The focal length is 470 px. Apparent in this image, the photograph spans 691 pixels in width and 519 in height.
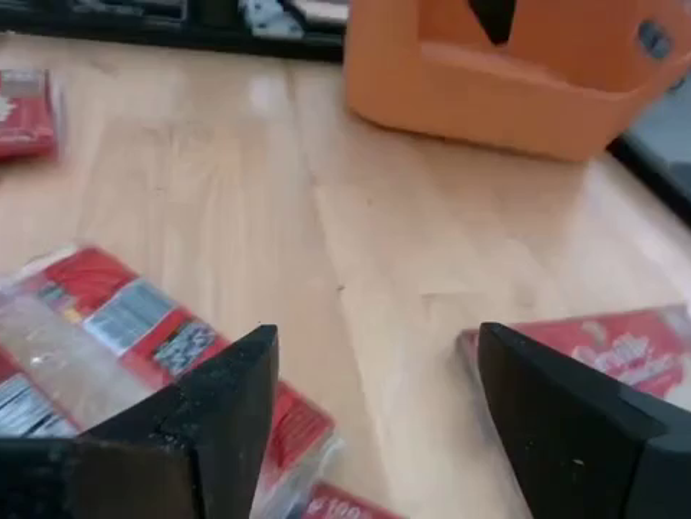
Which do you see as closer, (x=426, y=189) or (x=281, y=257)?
(x=281, y=257)

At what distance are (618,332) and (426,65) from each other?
206 mm

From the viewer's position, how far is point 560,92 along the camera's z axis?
35.1 centimetres

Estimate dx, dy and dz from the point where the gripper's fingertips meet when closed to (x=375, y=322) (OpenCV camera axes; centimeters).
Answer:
(0.8, 1.3, 13.4)

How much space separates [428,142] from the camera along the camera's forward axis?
0.390 metres

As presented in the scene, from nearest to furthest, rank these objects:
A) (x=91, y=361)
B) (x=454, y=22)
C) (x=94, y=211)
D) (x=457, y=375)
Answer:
1. (x=91, y=361)
2. (x=457, y=375)
3. (x=94, y=211)
4. (x=454, y=22)

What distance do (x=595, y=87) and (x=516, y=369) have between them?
18.59 inches

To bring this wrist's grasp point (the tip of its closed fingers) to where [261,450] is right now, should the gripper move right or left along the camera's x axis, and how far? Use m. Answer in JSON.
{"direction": "left", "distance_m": 0.024}

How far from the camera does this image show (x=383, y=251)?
0.284 metres

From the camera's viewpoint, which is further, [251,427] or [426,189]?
[426,189]

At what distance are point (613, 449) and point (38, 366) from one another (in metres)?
0.193

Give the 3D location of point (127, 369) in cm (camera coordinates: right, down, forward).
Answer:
(-8.6, 4.3, 18.0)

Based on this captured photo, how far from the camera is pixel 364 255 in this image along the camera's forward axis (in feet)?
0.910

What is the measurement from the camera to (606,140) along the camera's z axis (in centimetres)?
39.5

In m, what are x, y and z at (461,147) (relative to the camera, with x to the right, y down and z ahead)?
(0.096, -0.093, 0.394)

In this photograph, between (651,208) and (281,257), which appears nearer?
(281,257)

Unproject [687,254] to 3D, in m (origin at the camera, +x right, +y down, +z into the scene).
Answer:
(0.252, -0.004, 0.349)

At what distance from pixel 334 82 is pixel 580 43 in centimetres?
25.3

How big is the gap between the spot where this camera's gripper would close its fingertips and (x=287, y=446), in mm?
81

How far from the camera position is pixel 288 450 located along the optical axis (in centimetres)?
16.7

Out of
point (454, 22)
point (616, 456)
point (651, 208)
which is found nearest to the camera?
point (616, 456)

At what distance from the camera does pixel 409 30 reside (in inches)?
12.17

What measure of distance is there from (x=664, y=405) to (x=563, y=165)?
385 millimetres

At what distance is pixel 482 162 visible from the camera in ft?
1.258

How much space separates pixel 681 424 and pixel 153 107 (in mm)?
368

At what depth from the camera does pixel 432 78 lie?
1.079 ft

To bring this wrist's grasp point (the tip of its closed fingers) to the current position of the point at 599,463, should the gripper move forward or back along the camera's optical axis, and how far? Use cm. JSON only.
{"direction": "back", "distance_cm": 4.3}
